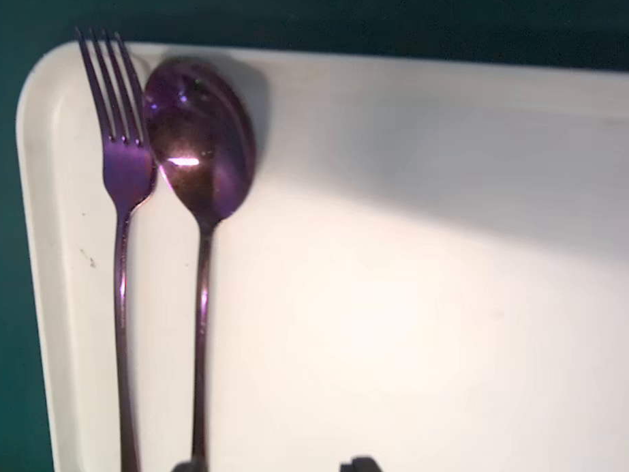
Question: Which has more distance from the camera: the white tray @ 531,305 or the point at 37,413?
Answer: My answer is the point at 37,413.

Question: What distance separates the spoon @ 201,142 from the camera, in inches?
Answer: Estimated at 5.7 in.

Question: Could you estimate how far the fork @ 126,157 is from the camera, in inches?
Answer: 6.3 in or so.

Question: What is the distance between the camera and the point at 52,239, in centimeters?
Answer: Approximately 17.7 cm.

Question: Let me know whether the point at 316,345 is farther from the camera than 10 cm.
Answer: Yes.

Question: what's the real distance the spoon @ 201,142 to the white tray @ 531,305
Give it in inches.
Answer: ~4.4 in

